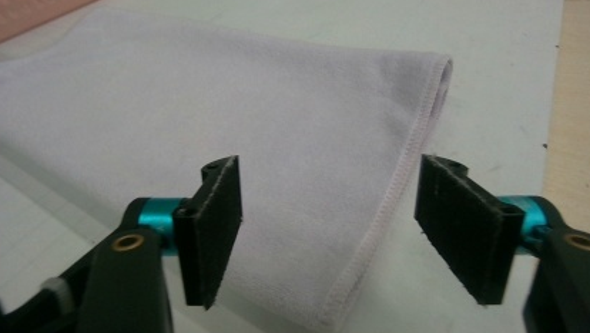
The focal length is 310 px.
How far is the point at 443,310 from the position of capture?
0.417 ft

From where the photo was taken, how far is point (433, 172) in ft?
0.30

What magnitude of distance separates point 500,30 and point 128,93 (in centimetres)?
33.1

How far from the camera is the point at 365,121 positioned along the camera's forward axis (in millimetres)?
210

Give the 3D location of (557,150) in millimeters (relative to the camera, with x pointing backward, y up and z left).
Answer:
(-200, 11, -173)

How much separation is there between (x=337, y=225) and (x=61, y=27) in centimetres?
43.4

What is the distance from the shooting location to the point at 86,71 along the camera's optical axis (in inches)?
11.76

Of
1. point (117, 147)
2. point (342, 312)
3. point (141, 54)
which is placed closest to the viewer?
point (342, 312)

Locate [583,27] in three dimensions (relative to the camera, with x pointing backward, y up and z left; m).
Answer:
(-0.296, 0.135, -0.279)

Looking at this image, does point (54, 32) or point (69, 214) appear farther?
point (54, 32)

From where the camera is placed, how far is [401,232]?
15.3cm

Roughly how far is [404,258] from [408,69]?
144mm

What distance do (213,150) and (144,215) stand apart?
133 mm

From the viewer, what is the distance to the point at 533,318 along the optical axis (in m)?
0.06

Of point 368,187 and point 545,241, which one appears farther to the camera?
point 368,187

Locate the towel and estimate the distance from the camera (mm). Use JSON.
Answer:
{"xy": [210, 96], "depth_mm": 248}

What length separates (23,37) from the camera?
1.229 ft

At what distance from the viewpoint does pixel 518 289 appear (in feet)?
0.42
